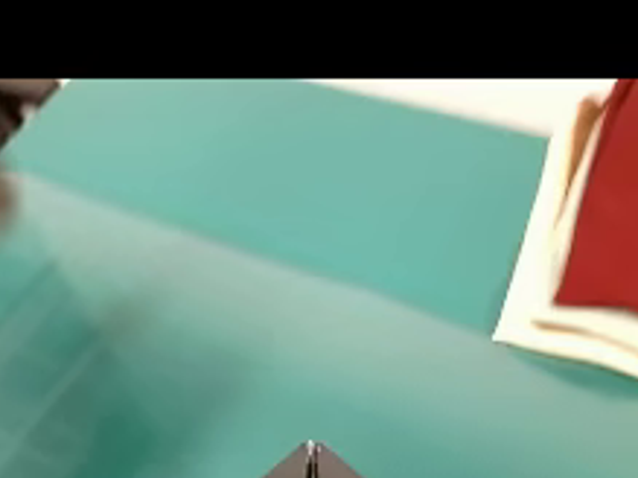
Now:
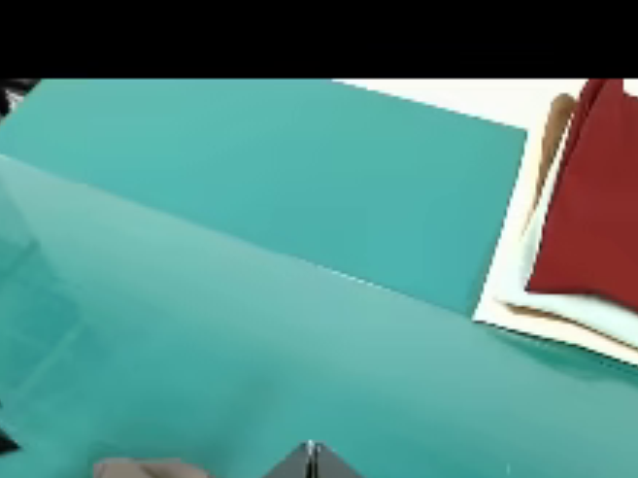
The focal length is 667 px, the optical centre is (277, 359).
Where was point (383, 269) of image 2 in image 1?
[398, 282]
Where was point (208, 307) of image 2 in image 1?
[214, 324]
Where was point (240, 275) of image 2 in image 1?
[248, 289]
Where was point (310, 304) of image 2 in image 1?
[321, 320]
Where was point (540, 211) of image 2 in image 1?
[567, 218]
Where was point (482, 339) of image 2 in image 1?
[503, 359]
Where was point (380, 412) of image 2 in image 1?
[395, 437]
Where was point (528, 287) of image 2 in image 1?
[556, 301]
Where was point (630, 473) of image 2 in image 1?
out of view
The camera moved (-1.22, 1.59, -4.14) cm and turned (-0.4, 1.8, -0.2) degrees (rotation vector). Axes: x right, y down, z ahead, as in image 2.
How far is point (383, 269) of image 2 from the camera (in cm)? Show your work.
In image 1: (398, 282)
Lens distortion: small
Corrected for the turn = (398, 282) rotated by (0.4, -1.8, 0.2) degrees = (377, 278)
Parallax in y = 278 − 269 = 9 px, too small to triangulate
Depth by eye ≈ 79.5 cm
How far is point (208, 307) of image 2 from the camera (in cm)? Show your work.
In image 1: (214, 324)
Lens distortion: small
Corrected for the turn = (214, 324) rotated by (0.4, -1.8, 0.2) degrees = (193, 319)
Parallax in x = 193 − 208 = -15 px
Pixels from centre = 193 − 277 = -84 px
Depth = (focal length × move right − pixels from centre × move ahead) ÷ parallax = (667 × (-1.22) − (-84) × (-4.14)) ÷ (-15) = (-813.74 − 347.76) ÷ (-15) = -1161.5 ÷ (-15) = 77.4 cm
